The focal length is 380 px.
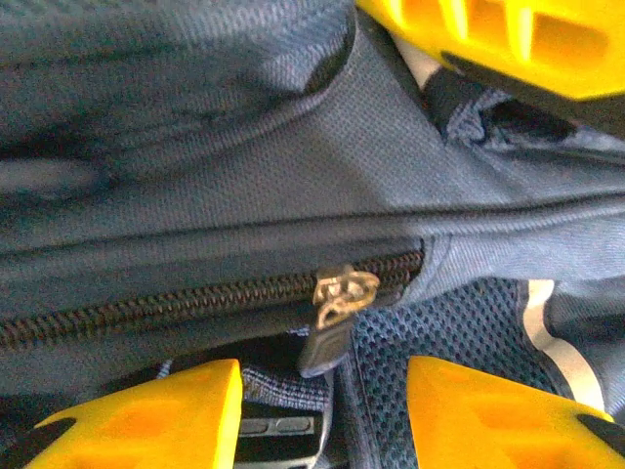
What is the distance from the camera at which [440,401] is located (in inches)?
2.70

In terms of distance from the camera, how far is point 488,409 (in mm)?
69

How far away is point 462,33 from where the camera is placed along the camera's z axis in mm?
61

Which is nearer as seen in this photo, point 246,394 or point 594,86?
point 594,86

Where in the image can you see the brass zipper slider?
(344,290)

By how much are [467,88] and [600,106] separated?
0.028m

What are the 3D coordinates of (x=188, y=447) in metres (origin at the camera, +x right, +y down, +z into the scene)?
(-0.018, 0.032, 0.058)

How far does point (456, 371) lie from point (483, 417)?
12mm

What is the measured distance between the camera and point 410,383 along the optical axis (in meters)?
0.087

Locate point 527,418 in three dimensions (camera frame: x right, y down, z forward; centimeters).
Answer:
(3.7, 3.2, 6.5)

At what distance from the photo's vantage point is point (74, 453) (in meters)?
0.056

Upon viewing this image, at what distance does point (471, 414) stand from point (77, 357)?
0.241 ft

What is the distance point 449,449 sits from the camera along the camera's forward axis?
0.208 ft

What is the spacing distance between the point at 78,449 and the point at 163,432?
1.2 cm

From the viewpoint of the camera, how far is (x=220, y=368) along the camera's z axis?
8.2 centimetres

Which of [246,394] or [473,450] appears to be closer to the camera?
[473,450]

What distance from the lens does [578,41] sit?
1.93 inches
